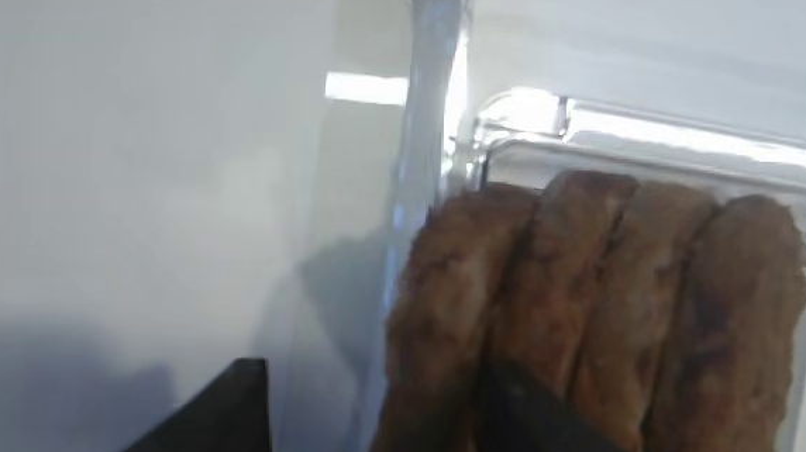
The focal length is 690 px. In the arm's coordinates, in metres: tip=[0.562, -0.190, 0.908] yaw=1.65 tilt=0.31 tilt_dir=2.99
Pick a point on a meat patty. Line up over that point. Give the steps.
Meat patty: at (719, 406)
Going straight down, the gripper lands at: (377, 409)
Gap right in the picture ≈ 0.069 m
Gap up in the picture ≈ -0.002 m
Picture right, in the arm's axes = (cos(yaw), sin(yaw)) = (cos(1.65), sin(1.65)) = (-0.079, 0.997)
Picture up, in the arm's axes = (-sin(yaw), cos(yaw)) = (-0.997, -0.079)
Move = gap right × picture right + gap up × picture up = 0.069 × (-0.079, 0.997) + (-0.002) × (-0.997, -0.079) = (-0.003, 0.069) m
Goal = tip + move = (0.562, -0.190) + (-0.003, 0.069) = (0.559, -0.121) m
Distance to move = √((-0.003)² + 0.069²) = 0.069 m
Already lined up (within 0.02 m)? 0.069 ≥ 0.02, so no
